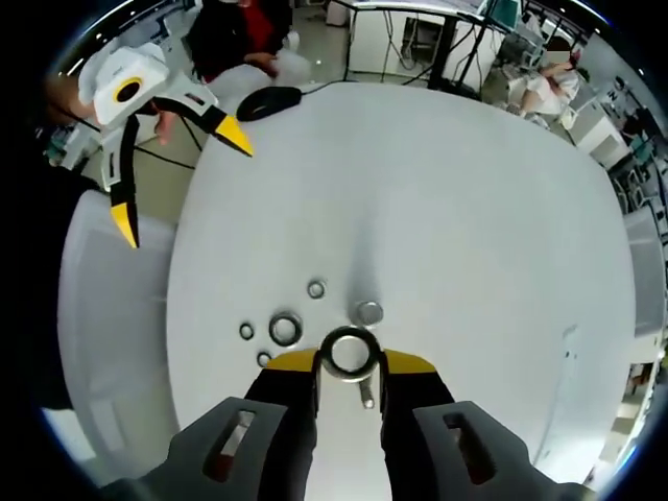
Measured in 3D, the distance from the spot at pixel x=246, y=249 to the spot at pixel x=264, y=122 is 209 millimeters.
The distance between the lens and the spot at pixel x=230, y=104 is 310 millimeters.
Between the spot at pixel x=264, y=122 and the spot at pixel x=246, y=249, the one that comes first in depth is the spot at pixel x=246, y=249.
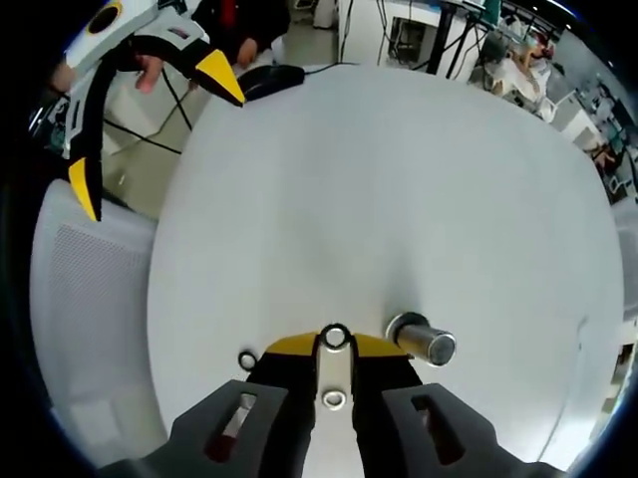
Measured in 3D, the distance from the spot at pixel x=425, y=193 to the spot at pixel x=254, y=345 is 200 millimeters.
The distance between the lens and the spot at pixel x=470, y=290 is 152 millimeters.
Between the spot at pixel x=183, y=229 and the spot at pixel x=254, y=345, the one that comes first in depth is the spot at pixel x=254, y=345.
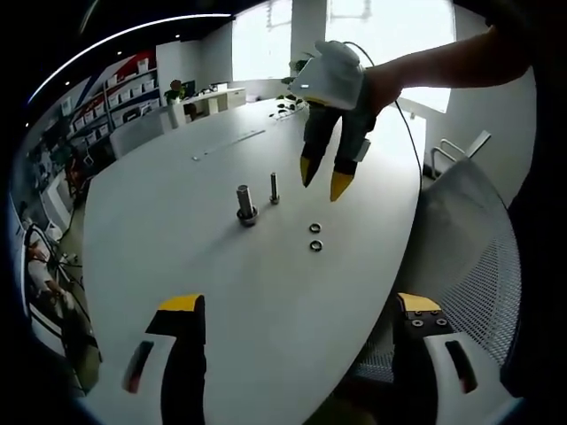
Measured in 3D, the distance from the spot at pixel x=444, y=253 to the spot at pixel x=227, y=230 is 377 millimeters.
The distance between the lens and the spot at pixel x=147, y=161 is 536 millimeters.
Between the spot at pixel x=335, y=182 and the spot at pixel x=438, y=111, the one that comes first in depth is the spot at pixel x=335, y=182.
